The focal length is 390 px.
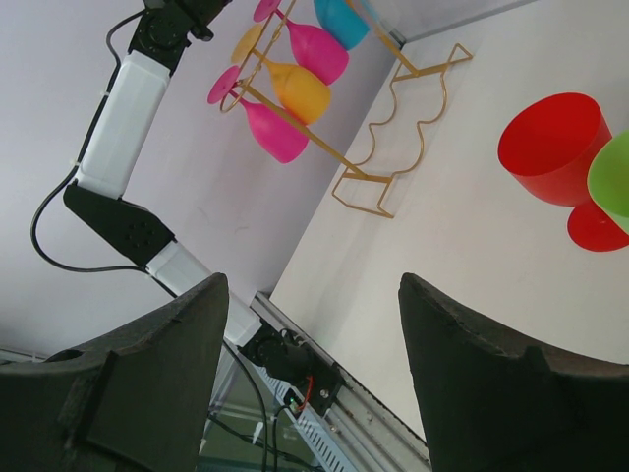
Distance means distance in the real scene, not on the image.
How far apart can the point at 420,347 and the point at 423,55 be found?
87.6 cm

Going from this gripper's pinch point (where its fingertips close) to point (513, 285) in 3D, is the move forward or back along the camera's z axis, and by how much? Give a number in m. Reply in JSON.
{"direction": "forward", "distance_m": 0.315}

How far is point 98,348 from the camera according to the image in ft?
0.26

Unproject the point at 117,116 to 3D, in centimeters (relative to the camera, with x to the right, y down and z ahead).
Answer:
(-24.5, -14.6, 46.5)

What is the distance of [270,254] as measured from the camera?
0.96 m

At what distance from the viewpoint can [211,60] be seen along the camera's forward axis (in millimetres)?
800

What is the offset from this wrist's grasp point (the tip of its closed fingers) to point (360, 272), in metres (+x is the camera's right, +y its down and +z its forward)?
(0.079, 0.050, 0.544)

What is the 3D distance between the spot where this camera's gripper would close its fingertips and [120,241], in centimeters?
40.5

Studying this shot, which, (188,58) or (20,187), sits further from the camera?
(188,58)

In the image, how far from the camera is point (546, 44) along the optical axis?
590 mm

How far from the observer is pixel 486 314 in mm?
476

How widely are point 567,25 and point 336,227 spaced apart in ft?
1.69

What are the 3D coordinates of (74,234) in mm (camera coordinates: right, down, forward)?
(-473, -2, 739)

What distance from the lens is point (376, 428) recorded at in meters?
0.52

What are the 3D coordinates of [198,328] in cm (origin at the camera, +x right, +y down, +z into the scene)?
(-3.4, 2.6, 10.8)

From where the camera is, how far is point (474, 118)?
0.64 m

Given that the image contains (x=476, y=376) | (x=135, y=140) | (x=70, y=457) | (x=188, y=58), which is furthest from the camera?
(x=188, y=58)

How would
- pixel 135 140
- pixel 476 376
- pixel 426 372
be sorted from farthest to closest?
pixel 135 140 → pixel 426 372 → pixel 476 376

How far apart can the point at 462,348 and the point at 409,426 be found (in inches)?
18.43

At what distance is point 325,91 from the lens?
684 mm

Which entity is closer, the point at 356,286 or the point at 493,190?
the point at 493,190

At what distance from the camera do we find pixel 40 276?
0.73m

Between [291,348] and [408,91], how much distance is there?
587 mm

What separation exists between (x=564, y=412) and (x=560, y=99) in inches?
14.46

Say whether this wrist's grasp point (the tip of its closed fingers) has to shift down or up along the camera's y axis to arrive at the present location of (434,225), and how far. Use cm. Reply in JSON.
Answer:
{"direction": "up", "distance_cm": 3.3}

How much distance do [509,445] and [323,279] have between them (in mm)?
704

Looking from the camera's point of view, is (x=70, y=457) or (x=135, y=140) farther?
(x=135, y=140)
